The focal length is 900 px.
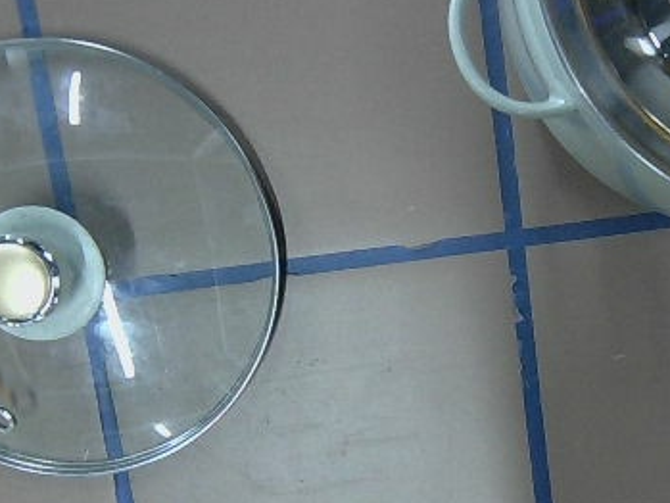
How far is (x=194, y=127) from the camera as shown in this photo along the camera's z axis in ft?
1.639

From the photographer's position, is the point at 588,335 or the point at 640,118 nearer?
the point at 640,118

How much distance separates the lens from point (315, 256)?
499 mm

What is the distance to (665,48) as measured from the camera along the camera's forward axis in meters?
0.423

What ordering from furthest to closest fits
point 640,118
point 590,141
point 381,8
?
point 381,8 → point 590,141 → point 640,118

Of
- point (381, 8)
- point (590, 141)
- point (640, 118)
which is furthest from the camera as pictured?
point (381, 8)

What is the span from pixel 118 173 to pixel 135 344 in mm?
94

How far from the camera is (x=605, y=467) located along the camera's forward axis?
49.0 centimetres

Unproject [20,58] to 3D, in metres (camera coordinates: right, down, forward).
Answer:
(-0.163, -0.100, 0.506)

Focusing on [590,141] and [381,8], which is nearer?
[590,141]

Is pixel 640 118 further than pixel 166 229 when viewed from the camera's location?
No

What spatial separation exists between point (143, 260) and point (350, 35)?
0.165 metres

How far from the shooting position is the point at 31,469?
52.6 centimetres

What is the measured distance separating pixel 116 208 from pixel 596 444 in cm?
29.6

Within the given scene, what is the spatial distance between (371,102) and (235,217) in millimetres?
96

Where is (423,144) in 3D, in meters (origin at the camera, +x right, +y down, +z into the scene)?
(0.047, -0.057, 0.485)

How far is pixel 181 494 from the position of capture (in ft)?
1.718

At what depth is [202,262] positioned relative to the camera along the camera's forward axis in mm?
507

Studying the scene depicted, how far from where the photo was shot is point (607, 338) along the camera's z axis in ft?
1.585

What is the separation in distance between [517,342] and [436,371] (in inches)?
1.89

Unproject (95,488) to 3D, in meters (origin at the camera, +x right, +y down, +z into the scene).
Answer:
(-0.137, 0.137, 0.530)

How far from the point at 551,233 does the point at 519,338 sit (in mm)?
61

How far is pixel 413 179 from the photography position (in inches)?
19.22
